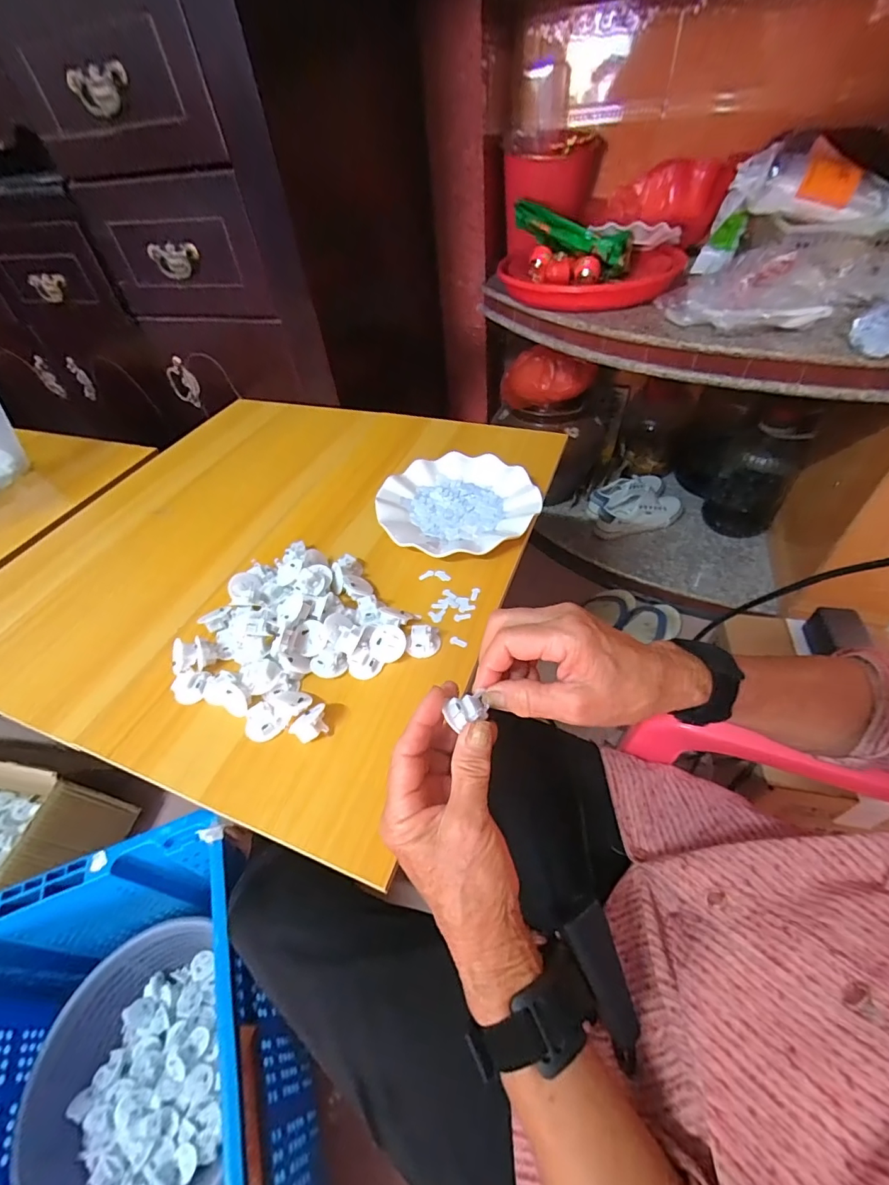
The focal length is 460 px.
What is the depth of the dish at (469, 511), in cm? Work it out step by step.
Edge pixels: (374, 506), (543, 496)
Physical size ≈ 20.1 cm
Size in the image = √((543 − 374)² + (506 − 496)²) = 169 px
Depth = focal length × physical size / size in the image = 460 × 20.1 / 169 = 54.7 cm
